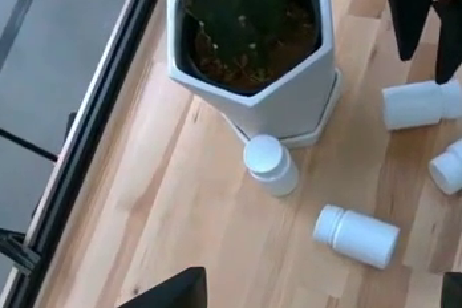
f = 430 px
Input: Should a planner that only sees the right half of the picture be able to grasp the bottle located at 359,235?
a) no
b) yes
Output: b) yes
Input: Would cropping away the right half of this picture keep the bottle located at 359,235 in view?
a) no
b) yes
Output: a) no
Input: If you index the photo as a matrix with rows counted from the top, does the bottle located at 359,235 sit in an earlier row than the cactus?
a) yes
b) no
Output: b) no
